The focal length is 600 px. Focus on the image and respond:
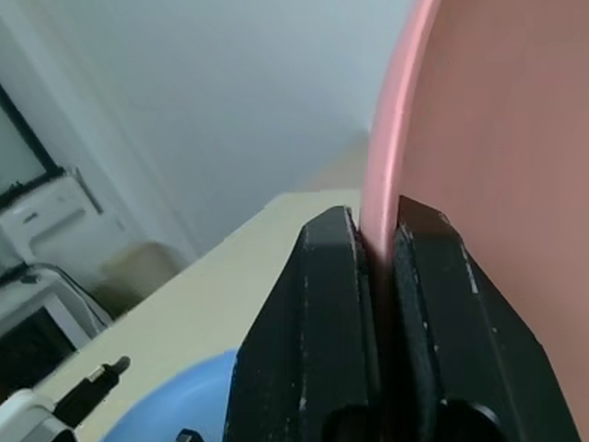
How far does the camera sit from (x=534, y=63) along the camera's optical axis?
0.418 feet

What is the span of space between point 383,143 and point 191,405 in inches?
18.53

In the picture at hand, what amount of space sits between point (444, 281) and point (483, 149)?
5.7 centimetres

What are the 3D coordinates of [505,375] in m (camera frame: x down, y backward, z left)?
(0.016, -0.063, -0.022)

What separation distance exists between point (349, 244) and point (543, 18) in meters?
0.084

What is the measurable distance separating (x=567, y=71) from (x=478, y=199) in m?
0.043

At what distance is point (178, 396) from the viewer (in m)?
0.520

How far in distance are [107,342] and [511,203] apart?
2.432 ft

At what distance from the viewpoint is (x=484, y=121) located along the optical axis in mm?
119

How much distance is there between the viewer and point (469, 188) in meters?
0.117

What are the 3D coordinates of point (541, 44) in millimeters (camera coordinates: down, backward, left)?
(-39, -128, -55)

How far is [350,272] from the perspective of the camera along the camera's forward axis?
0.236ft

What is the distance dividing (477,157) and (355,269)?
0.189ft

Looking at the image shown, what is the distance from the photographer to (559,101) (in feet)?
0.438

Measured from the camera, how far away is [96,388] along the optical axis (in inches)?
10.71

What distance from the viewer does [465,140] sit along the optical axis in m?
0.116

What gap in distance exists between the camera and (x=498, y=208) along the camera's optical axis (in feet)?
0.402

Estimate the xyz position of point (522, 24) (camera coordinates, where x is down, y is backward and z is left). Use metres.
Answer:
(-0.042, -0.122, -0.049)
